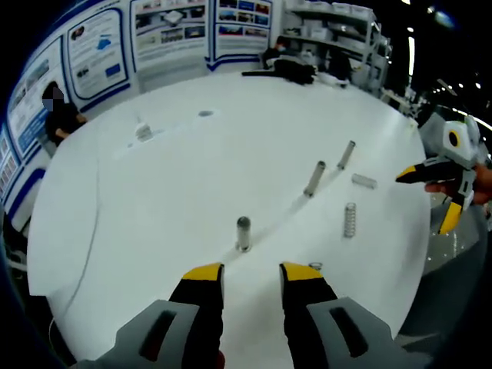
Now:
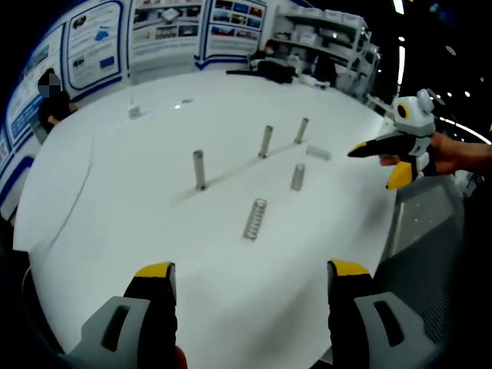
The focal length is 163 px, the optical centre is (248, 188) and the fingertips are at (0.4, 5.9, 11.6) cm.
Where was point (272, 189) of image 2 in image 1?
[324, 240]
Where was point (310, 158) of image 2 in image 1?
[357, 188]
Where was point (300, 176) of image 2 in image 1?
[352, 218]
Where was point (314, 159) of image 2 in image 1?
[361, 189]
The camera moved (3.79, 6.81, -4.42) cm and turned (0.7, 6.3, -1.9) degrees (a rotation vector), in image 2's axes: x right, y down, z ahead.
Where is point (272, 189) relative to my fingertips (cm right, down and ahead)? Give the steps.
In image 1: (324, 240)
Lens distortion: too large to triangulate
Depth by eye: about 23.2 cm
Right of the camera = (x - centre x) * depth / focal length = (272 - 248) * 23.2 / 163 = 3.4 cm
Down from the camera = (y - centre y) * depth / focal length = (189 - 188) * 23.2 / 163 = 0.1 cm
From the fingertips = (right, down, depth) - fingertips = (3.4, 0.1, 23.2) - (0.4, 5.9, 11.6) = (3.0, -5.8, 11.6) cm
If I closed now, would that point be between the fingertips? no
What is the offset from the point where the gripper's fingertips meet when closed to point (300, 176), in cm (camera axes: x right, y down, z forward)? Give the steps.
In image 1: (352, 218)
Lens distortion: too large to triangulate
Depth by eye: about 25.2 cm
Right of the camera: about 8.4 cm
Down from the camera: about -1.9 cm
From the fingertips = (right, down, depth) - fingertips = (8.4, -1.9, 25.2) - (0.4, 5.9, 11.6) = (8.0, -7.8, 13.6) cm
If I closed now, would that point be between the fingertips? no
